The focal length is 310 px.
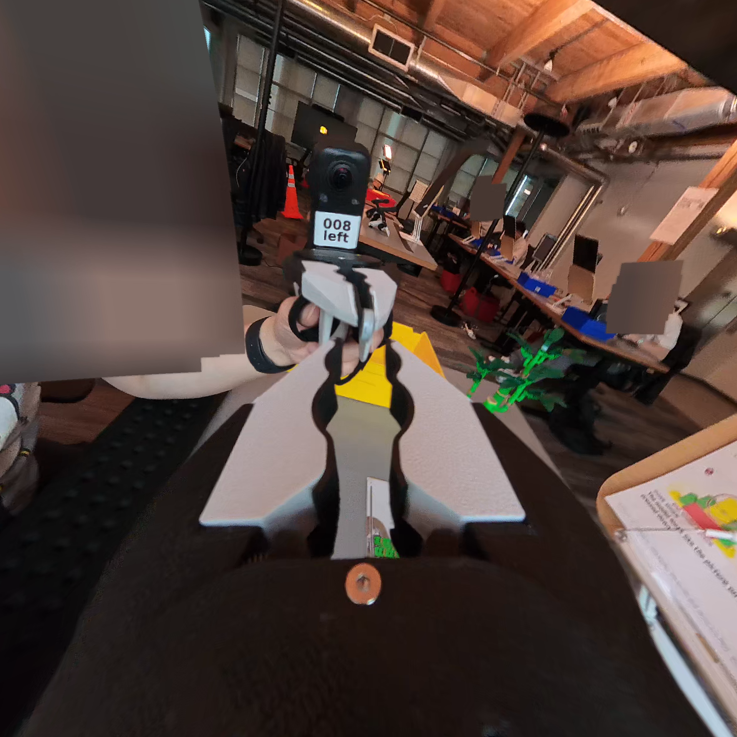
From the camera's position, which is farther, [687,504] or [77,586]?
[687,504]

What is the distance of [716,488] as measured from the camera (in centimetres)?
32.4

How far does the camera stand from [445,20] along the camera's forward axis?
496.6 cm

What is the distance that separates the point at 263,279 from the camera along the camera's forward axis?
2.67 metres

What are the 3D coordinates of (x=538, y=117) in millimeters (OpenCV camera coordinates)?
(1389, -2049, 2524)

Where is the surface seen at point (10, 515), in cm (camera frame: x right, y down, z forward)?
(-34.7, 14.2, 30.1)

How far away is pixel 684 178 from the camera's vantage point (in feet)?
15.55

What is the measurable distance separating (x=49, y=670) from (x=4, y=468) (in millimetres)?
199

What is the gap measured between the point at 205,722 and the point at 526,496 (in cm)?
6.4

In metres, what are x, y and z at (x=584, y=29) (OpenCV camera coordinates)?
(2.736, -4.283, 3.910)

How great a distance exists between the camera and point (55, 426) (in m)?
1.11

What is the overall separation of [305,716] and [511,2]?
255.91 inches

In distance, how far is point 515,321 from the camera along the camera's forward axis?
3282 mm

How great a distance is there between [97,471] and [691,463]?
65.2 centimetres

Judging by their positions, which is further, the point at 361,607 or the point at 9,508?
the point at 9,508

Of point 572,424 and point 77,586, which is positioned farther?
point 572,424

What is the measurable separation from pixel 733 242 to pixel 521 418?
6250mm

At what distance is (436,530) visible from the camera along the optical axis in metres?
0.07

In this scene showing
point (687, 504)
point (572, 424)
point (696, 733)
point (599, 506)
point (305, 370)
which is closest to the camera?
point (696, 733)

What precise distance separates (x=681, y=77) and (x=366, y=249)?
549.3 cm

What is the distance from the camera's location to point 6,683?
20.4 cm

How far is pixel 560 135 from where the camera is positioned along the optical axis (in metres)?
2.67

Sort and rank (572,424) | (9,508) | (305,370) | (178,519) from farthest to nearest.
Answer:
(572,424)
(9,508)
(305,370)
(178,519)
